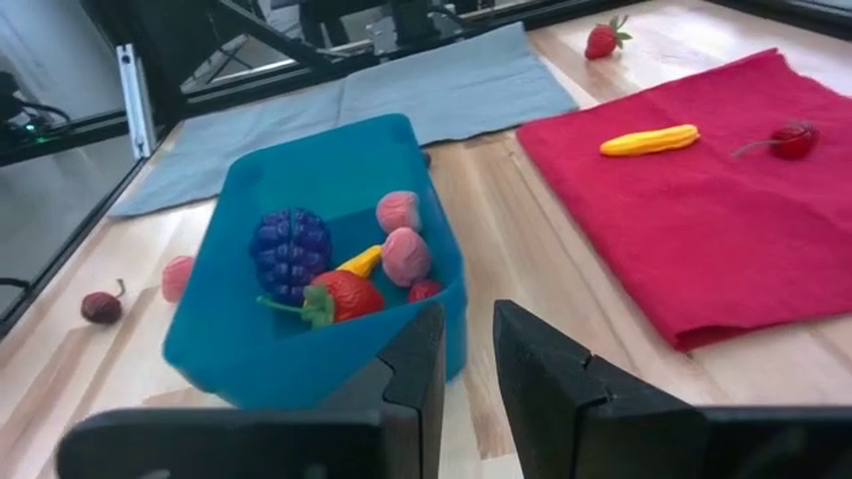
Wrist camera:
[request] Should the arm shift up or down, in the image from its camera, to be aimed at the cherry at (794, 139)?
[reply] Up
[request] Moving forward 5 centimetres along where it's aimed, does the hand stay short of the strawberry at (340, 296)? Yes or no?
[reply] Yes
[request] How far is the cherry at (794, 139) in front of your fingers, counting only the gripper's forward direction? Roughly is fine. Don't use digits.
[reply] Eighteen centimetres
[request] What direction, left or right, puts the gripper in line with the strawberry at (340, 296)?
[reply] Left
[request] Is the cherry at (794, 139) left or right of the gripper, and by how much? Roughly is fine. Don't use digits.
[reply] Right: twenty-two centimetres
